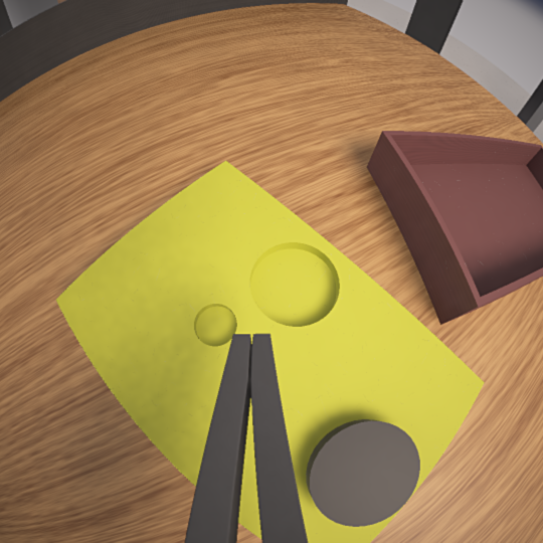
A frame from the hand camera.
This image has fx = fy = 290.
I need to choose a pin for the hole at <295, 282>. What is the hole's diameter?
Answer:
Around 4.8 cm
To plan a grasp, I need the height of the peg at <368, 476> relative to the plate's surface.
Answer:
Around 1.1 cm
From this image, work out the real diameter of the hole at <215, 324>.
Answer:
Around 2.2 cm
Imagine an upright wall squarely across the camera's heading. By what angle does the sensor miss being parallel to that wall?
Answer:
Around 66 degrees
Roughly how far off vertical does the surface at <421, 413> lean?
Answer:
Around 90 degrees
